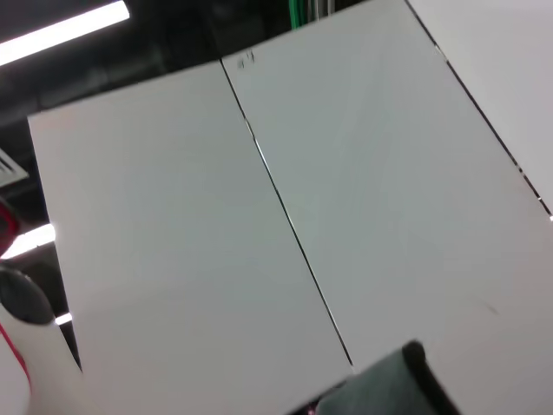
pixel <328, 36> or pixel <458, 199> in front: pixel <458, 199>
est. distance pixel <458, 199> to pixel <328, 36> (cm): 40.2
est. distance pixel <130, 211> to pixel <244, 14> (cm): 181.6
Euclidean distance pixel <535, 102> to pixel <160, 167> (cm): 61.7
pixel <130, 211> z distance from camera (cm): 91.4
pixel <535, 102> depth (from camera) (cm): 77.7
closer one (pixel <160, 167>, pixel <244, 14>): pixel <160, 167>
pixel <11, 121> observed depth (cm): 245.6
